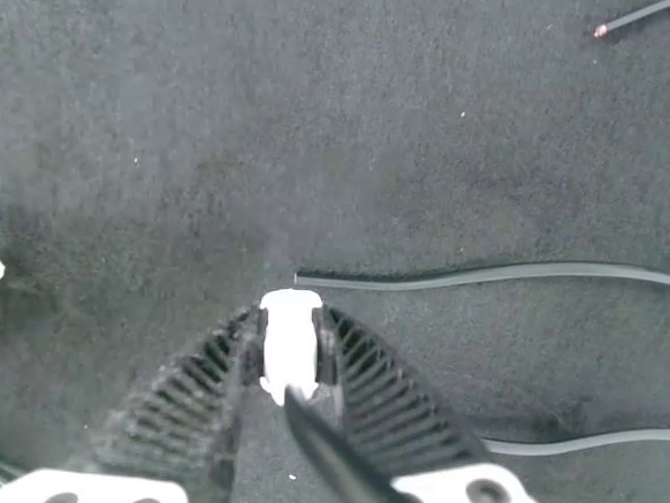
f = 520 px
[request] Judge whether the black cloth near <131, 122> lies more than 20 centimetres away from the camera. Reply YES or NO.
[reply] NO.
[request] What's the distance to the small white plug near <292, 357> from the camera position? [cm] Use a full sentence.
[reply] From the viewpoint of this photo, the small white plug near <292, 357> is 11.9 centimetres away.
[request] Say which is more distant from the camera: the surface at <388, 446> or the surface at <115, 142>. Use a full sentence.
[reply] Ranking the surface at <388, 446> and the surface at <115, 142> by depth, the farther comes out as the surface at <115, 142>.
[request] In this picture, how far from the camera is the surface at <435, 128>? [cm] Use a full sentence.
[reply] As far as I can tell, the surface at <435, 128> is 17.5 centimetres from the camera.
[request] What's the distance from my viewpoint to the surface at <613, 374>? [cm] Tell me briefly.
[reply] The depth of the surface at <613, 374> is 20.2 centimetres.
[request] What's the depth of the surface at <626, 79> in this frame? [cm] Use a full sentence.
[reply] The z-distance from the camera to the surface at <626, 79> is 17.5 centimetres.
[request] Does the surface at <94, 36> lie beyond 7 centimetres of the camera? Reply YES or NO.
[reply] YES.
